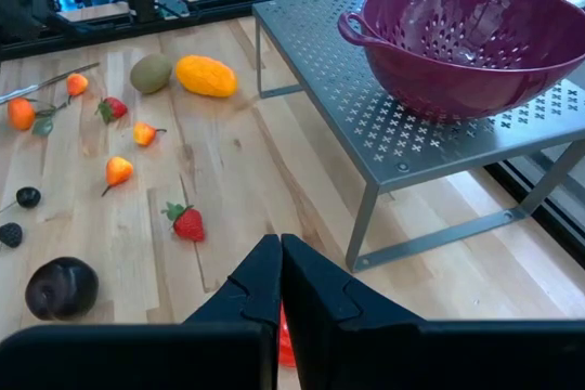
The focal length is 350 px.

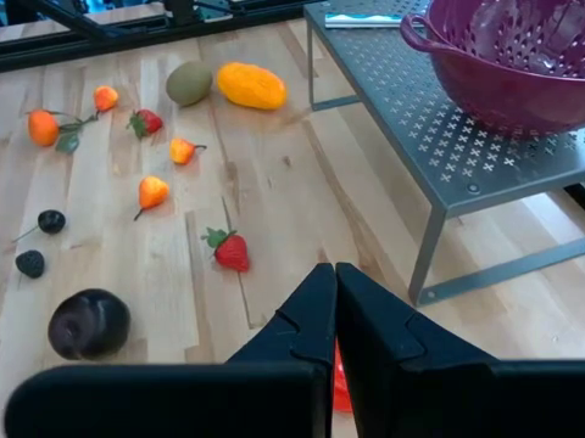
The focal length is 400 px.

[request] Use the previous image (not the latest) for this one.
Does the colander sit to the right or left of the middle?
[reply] Right
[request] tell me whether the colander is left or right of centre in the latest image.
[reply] Right
